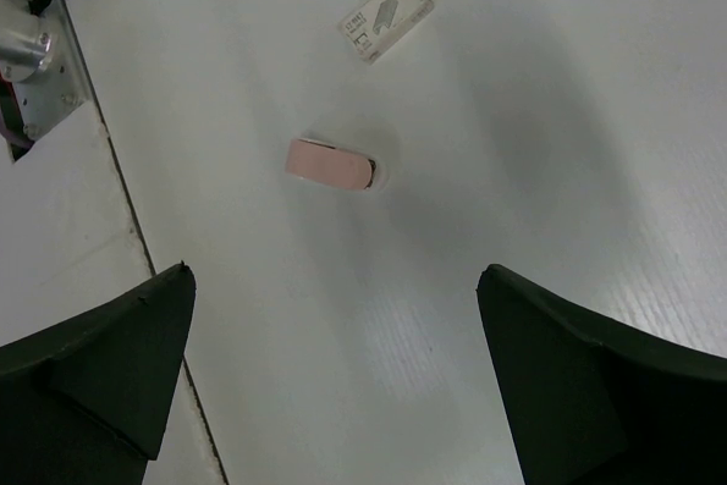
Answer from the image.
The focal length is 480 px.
1. Align with the pale pink eraser near (315, 161): left or right?
A) left
B) right
A)
2. Quick check: fingertips to the pale pink eraser near (315, 161), along the approach axis, how far?
A) 13.5 centimetres
B) 8.4 centimetres
C) 34.7 centimetres
D) 21.6 centimetres
A)
